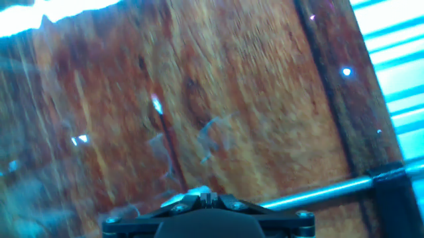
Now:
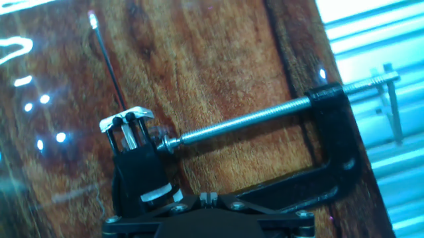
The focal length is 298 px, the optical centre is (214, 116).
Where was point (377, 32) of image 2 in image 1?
out of view
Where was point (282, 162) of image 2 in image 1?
out of view
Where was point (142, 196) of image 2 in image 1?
out of view
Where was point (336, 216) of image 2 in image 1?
out of view
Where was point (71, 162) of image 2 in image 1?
hidden
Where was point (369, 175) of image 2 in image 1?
out of view
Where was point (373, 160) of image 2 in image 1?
out of view
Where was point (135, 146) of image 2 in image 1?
hidden
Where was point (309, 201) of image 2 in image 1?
out of view
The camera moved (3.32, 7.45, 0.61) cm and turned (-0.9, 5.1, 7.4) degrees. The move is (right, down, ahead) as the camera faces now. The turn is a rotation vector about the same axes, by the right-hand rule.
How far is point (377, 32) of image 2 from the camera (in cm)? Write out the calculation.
Same point in image 1: out of view, so can't triangulate
Depth ≈ 36.6 cm
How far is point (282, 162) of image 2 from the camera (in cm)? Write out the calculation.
Same point in image 1: out of view, so can't triangulate
Depth ≈ 36.9 cm
